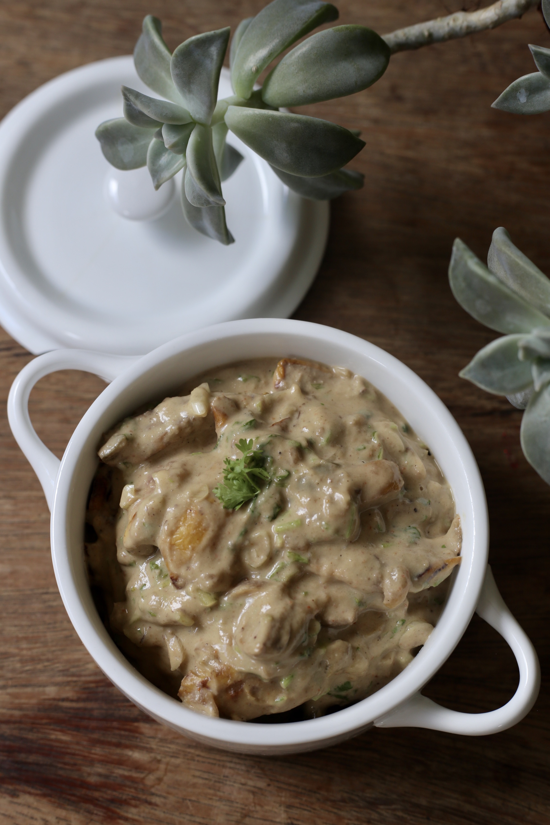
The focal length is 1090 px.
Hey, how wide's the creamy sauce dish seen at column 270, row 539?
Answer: around 12.0 centimeters
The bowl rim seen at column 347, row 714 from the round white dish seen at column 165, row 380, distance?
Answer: around 12.9 centimeters
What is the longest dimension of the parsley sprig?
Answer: around 2.3 centimeters
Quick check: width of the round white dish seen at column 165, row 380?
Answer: around 14.3 centimeters
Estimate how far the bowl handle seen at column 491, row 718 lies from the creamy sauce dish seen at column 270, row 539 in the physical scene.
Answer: around 9.2 centimeters
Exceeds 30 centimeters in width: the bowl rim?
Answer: no
